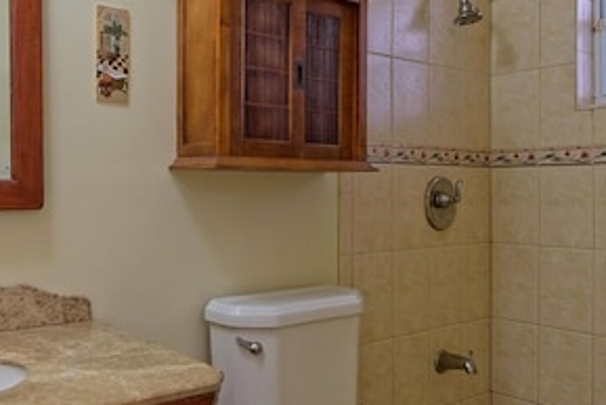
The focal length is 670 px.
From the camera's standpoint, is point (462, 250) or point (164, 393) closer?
point (164, 393)

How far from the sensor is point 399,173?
7.10 feet

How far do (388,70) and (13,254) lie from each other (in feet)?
4.14

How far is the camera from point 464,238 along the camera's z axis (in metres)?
2.40

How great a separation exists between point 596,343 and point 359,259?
2.76 ft

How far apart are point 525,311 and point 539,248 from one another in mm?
231

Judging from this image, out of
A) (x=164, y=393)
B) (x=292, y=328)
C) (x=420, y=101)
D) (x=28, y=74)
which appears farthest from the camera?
(x=420, y=101)

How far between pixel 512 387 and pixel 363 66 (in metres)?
1.36

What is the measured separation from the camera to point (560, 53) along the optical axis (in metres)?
2.31

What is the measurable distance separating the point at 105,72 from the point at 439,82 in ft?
3.97

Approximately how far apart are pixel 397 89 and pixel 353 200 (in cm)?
40

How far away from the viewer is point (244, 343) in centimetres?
159

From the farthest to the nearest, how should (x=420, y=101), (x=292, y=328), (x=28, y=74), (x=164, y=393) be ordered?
(x=420, y=101) → (x=292, y=328) → (x=28, y=74) → (x=164, y=393)

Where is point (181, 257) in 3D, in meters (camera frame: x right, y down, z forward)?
(-0.30, 0.13, 1.65)

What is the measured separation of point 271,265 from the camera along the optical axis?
6.06 feet

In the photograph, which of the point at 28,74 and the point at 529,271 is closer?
the point at 28,74

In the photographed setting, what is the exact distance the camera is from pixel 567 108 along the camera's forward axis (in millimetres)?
2299

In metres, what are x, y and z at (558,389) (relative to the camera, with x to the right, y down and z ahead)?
(0.85, 0.63, 2.33)

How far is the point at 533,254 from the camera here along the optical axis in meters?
2.40

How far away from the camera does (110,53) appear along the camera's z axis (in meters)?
1.51

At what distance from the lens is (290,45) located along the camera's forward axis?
163cm

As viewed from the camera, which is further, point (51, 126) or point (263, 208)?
point (263, 208)

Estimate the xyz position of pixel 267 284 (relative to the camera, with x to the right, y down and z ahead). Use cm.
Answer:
(-10, 22, 184)
